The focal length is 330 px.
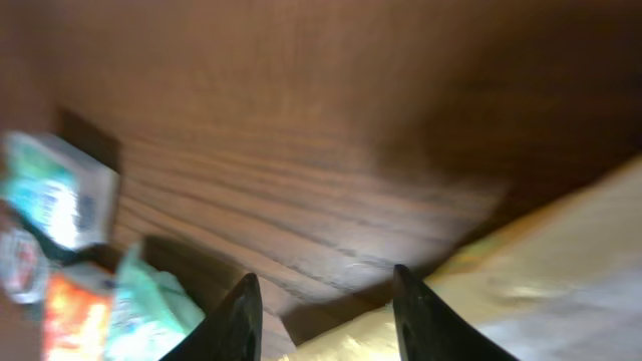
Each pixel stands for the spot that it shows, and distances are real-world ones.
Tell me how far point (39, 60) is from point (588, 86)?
325mm

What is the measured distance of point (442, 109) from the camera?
0.126 m

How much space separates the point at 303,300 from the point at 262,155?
0.075 m

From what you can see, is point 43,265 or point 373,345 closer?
point 373,345

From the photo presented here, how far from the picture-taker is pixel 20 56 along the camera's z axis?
9.65 inches

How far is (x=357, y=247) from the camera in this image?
0.483 feet

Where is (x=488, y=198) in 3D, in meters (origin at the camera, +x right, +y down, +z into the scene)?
(0.064, 0.007, 0.123)

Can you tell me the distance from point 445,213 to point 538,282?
0.039m

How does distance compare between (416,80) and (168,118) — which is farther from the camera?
(168,118)

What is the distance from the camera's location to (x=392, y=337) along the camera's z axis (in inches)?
5.55

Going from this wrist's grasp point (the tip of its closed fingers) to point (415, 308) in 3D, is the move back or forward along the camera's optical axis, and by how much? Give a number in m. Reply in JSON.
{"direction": "back", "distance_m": 0.025}

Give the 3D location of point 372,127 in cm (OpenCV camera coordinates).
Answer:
(2.3, -2.2, 13.9)

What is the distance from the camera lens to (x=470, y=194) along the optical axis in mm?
125

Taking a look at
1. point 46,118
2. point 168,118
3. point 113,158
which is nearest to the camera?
point 168,118

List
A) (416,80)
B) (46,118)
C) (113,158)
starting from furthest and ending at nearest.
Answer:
(46,118), (113,158), (416,80)

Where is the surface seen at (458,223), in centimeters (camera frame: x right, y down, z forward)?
(5.6, 1.7, 12.8)

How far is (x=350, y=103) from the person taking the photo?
0.465ft

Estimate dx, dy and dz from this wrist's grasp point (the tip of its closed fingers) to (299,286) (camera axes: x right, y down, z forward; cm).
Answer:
(-0.9, 1.9, 6.8)

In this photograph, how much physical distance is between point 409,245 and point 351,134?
0.175 ft

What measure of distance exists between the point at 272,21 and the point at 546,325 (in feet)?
0.554

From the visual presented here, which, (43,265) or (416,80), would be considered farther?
(43,265)

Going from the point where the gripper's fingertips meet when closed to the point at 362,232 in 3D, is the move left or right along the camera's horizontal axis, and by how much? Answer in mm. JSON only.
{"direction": "right", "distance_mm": 20}

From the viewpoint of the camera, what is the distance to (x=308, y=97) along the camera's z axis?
0.150 metres

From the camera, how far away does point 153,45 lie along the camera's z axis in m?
0.187

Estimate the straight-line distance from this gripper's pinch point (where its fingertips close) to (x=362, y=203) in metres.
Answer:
0.058

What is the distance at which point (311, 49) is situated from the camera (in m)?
0.146

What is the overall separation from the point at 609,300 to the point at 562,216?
3.1 cm
